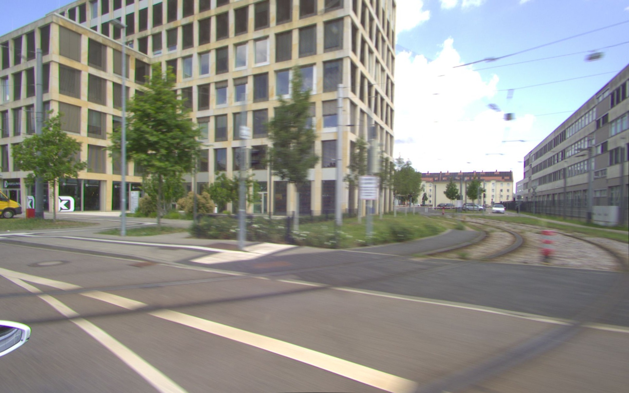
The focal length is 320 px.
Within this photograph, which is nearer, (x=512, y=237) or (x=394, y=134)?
(x=512, y=237)

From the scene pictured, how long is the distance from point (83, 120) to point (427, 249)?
38860 mm

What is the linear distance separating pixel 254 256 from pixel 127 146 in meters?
11.6

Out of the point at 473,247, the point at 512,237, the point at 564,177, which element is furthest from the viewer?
the point at 564,177

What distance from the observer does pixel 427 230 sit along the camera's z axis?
14.5 m

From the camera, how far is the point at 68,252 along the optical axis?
27.3ft

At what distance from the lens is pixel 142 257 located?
304 inches

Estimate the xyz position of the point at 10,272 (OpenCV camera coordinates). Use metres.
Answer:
(-5.69, 1.26, 6.01)

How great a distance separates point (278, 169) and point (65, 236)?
7607 millimetres

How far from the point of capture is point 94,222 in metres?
19.2

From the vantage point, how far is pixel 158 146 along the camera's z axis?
54.1 feet

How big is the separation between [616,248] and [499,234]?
468 centimetres

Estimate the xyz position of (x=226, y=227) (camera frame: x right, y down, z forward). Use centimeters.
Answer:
(-323, 87, 1181)

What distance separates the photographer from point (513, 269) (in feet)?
24.4

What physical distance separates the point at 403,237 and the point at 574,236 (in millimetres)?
10179

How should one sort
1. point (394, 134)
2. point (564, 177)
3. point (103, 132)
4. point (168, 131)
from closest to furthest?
point (168, 131) → point (103, 132) → point (394, 134) → point (564, 177)

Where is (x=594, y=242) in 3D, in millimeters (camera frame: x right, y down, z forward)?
(11855, 1641, 13624)

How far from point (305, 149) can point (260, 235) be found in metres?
3.67

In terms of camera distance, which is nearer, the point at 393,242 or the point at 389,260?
the point at 389,260

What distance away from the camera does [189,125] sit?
1619 centimetres

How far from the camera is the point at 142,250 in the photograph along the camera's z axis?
27.2 feet

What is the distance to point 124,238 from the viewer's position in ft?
35.5

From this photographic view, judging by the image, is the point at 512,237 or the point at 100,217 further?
the point at 100,217
